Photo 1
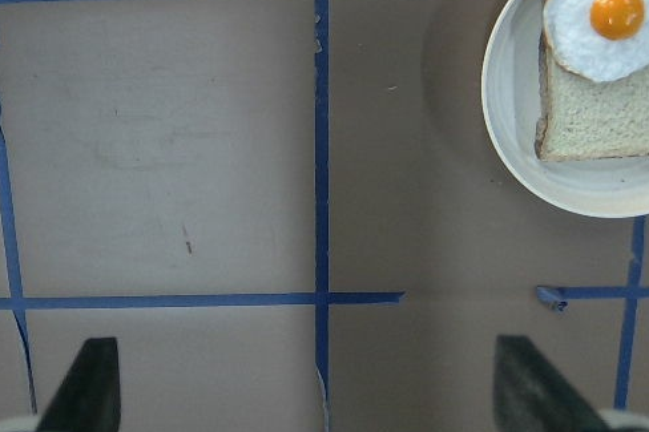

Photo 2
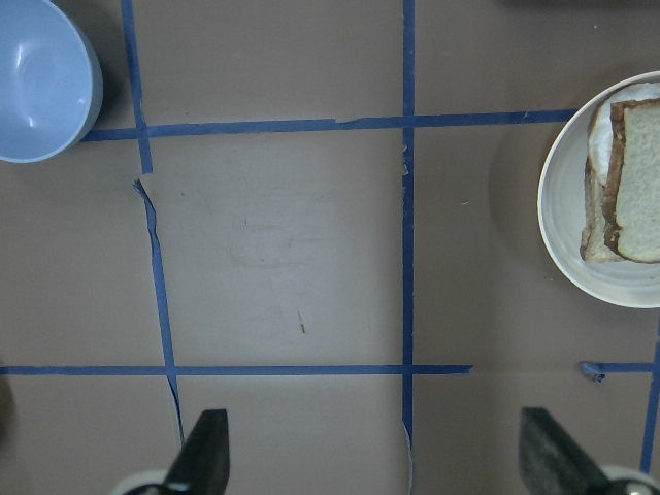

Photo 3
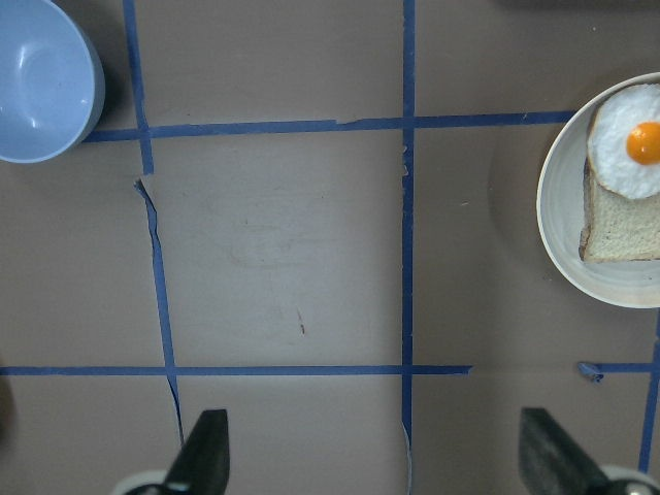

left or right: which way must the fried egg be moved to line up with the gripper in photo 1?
Left.
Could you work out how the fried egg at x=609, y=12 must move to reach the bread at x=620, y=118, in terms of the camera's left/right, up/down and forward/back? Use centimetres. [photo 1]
2.4 centimetres right / 7.0 centimetres down / 2.9 centimetres forward.
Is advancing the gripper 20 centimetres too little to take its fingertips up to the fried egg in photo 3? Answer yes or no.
Yes.
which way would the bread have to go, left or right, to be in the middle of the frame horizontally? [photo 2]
Left.
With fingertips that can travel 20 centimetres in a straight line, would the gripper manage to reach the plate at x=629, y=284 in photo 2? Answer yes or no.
No.
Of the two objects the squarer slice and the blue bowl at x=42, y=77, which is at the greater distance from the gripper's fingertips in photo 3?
The blue bowl.
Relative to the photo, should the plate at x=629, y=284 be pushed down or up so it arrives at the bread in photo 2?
Up.
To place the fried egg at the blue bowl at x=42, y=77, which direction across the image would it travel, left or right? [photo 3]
Left.
